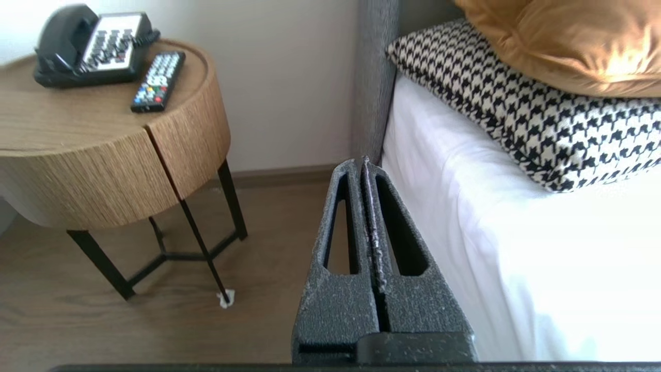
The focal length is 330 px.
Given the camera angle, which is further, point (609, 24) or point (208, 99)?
point (208, 99)

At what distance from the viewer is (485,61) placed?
18.34 inches

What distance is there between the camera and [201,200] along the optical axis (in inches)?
45.75

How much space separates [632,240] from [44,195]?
744mm

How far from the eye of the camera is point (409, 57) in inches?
22.62

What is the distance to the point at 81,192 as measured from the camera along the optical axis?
480 millimetres

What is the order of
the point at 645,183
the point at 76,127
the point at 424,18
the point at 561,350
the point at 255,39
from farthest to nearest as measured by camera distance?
the point at 255,39, the point at 424,18, the point at 76,127, the point at 645,183, the point at 561,350

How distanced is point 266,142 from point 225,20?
39.2 centimetres

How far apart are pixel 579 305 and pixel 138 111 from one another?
1.998ft

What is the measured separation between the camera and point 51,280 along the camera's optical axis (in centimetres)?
93.3

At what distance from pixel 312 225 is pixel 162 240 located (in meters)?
0.470

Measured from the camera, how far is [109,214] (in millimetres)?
520

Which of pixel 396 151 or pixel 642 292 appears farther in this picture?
pixel 396 151

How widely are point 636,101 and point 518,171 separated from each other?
0.504ft

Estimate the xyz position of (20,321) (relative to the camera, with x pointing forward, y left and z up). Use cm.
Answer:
(84.8, 80.2, -34.4)

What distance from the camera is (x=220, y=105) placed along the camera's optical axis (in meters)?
0.617

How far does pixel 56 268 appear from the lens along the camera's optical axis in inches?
37.63

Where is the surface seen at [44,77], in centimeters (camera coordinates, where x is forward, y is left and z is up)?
(53.2, 46.7, 17.9)

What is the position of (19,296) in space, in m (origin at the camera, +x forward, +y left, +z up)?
(0.890, 0.844, -0.294)

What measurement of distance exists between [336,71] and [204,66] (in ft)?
1.376

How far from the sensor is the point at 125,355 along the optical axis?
31.66 inches

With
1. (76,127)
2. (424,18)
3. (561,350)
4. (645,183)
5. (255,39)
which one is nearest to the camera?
(561,350)

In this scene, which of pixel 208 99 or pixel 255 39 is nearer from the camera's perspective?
pixel 208 99
